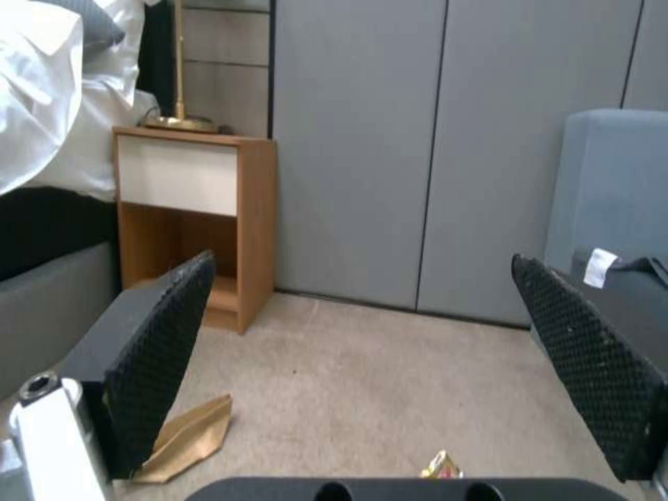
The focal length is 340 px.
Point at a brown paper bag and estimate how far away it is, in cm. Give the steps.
Position in the image: (188, 438)
Edge pixels: (171, 420), (197, 463)
Apparent size = √((197 − 171)² + (463 − 420)²) = 50 px
True size ≈ 9.3 cm
Distance = focal length × true size ÷ apparent size = 340 × 9.3 ÷ 50 = 63.2 cm
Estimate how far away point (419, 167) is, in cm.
117.6
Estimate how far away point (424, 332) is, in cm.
112.8
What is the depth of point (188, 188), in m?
1.011
